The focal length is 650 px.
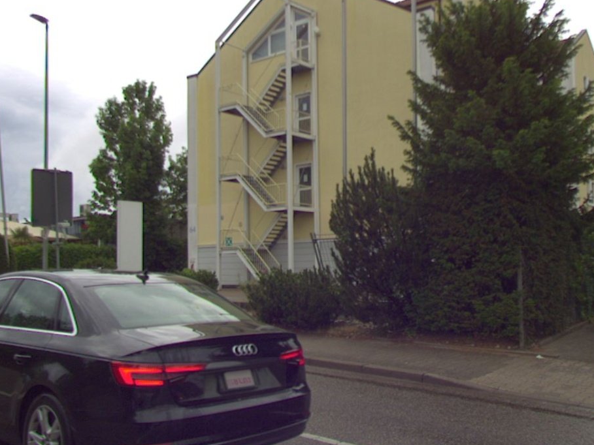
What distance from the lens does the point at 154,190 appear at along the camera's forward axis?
37.7 meters

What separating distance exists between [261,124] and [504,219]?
20.0 metres

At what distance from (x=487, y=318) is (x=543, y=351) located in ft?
3.35

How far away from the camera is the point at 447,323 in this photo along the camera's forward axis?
35.4 ft

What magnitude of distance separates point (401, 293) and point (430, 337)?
91cm

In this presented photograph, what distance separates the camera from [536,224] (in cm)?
1021

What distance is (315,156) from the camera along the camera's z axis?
29.0 metres

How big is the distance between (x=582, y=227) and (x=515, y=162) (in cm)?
313

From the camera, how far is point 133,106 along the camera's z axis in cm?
3831

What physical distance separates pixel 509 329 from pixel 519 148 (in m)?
2.74

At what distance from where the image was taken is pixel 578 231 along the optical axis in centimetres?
1207

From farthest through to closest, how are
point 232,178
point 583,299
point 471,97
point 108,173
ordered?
point 108,173, point 232,178, point 583,299, point 471,97

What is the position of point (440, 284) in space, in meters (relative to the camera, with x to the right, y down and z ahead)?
(2.39, 1.01, 10.87)

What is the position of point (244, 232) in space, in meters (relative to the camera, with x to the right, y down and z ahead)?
(-2.57, 0.48, 31.63)

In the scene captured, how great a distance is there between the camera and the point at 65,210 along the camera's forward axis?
1921 centimetres

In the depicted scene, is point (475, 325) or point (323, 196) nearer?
point (475, 325)

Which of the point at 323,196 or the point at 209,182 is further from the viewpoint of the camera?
the point at 209,182

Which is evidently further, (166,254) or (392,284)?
(166,254)

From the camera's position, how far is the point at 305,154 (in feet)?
97.0

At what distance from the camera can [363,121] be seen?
90.8ft

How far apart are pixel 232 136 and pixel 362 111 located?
773cm

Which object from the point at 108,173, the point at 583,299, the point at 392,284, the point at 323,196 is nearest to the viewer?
the point at 392,284

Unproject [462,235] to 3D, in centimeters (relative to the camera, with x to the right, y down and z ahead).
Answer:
(270, 21, 1058)
